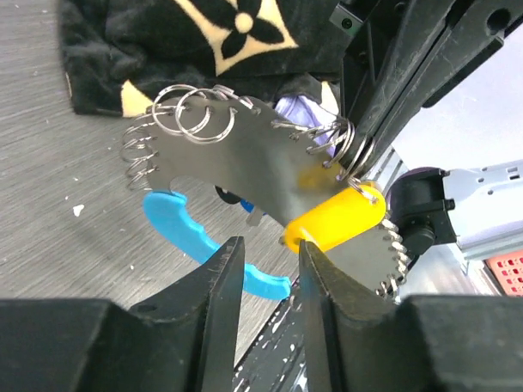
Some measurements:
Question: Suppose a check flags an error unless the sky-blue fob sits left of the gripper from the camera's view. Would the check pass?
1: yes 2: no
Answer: 1

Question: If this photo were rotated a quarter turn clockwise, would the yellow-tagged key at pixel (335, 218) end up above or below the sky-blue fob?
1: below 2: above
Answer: 1

